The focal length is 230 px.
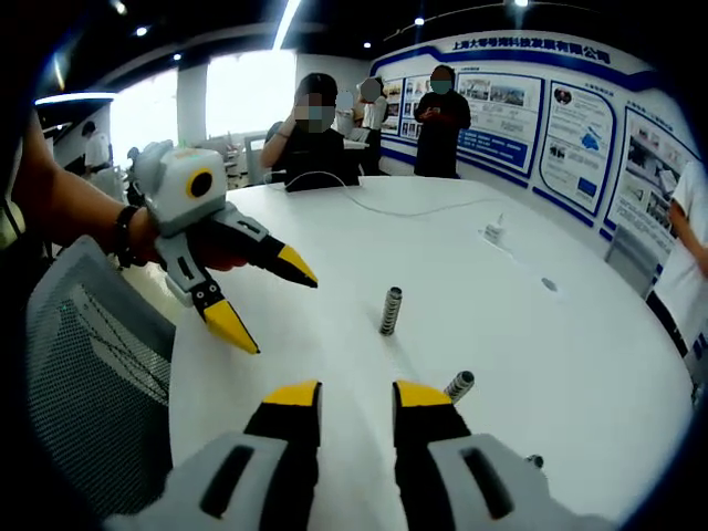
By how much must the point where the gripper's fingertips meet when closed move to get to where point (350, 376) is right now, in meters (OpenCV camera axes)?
(-0.011, 0.034, 0.075)

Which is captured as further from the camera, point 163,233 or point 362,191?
point 362,191

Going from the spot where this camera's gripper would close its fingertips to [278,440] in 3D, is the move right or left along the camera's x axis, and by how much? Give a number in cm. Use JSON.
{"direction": "left", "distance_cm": 3.0}

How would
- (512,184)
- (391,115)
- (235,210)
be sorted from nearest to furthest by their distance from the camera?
(235,210) < (512,184) < (391,115)

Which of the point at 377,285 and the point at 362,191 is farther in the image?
the point at 362,191

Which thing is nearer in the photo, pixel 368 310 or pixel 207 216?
pixel 207 216

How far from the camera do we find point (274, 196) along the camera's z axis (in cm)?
58.9

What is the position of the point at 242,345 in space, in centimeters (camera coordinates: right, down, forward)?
(-8.4, 5.3, 15.0)

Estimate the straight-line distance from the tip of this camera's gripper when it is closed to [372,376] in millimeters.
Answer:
84

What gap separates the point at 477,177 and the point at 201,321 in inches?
109.42

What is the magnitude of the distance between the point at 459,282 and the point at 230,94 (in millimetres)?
4648

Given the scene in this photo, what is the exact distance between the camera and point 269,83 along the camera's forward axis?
2.920 metres

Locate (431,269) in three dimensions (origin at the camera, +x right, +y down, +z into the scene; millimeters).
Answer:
(115, -5, 351)

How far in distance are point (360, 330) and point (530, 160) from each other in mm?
2349

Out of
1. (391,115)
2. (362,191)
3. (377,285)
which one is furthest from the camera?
(391,115)

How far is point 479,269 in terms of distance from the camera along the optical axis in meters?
0.362

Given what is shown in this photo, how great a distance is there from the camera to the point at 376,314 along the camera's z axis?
267mm

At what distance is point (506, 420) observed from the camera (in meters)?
0.156

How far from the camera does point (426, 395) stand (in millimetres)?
89

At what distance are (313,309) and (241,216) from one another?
132mm

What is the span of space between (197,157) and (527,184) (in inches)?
96.39

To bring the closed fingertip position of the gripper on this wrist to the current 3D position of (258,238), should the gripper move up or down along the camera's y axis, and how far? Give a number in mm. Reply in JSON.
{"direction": "up", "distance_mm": 94}

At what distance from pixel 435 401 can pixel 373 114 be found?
2721mm

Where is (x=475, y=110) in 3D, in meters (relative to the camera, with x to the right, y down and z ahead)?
(1.305, -1.812, 1.888)

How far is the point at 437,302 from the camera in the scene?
0.952 ft

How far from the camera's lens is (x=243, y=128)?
10.636 ft

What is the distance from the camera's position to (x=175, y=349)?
191 millimetres
